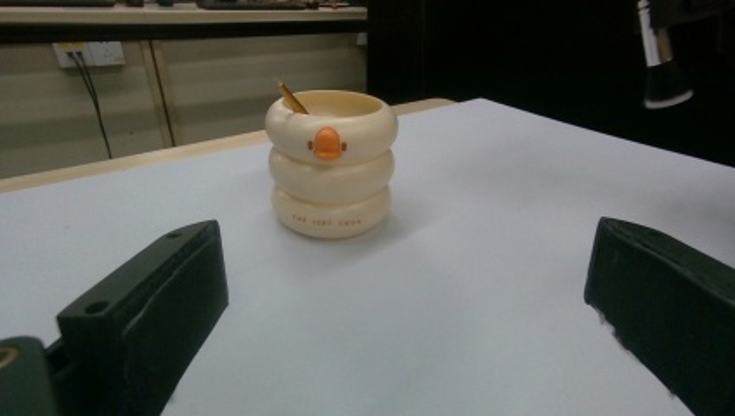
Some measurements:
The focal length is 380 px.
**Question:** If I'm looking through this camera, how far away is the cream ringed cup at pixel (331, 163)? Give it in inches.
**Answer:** ~10.4 in

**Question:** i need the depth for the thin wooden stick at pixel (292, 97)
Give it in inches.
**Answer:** ~10.1 in

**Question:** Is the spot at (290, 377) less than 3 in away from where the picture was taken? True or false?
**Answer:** false

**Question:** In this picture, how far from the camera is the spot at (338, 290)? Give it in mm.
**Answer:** ~255 mm

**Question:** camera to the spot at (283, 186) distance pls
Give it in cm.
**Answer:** ~28.8 cm

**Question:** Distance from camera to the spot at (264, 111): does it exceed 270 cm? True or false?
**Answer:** false

